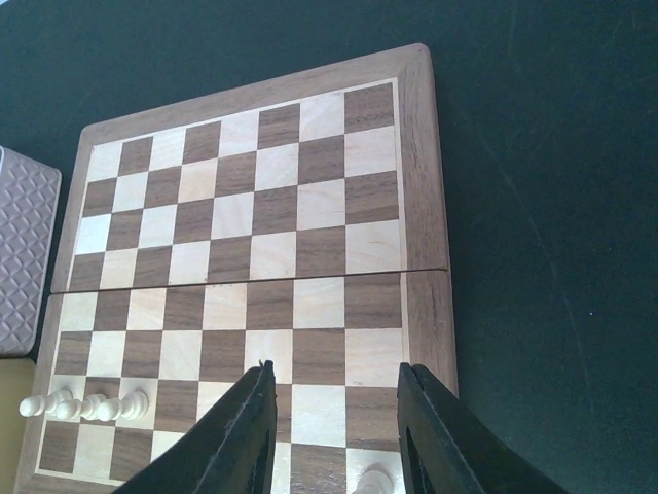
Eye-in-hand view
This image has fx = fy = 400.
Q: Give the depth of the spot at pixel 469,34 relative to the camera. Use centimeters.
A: 26.2 cm
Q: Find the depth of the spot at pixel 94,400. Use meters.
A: 0.251 m
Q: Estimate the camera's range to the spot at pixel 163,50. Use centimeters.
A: 36.5 cm
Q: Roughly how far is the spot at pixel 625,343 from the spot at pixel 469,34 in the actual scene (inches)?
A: 8.1 in
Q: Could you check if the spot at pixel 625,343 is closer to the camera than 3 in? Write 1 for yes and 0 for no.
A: 0
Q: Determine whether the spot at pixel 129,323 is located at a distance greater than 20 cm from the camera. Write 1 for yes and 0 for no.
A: 1
